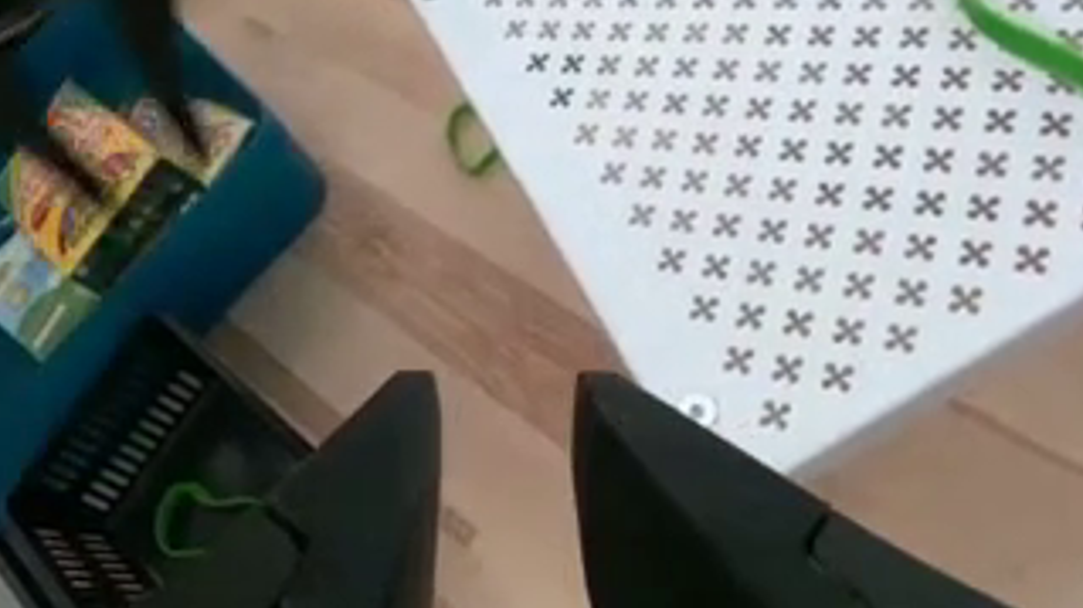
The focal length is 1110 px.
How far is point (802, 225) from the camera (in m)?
0.26
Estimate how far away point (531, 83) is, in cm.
31.9
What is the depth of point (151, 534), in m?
0.48
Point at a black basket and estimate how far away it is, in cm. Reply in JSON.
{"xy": [171, 422], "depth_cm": 49.6}
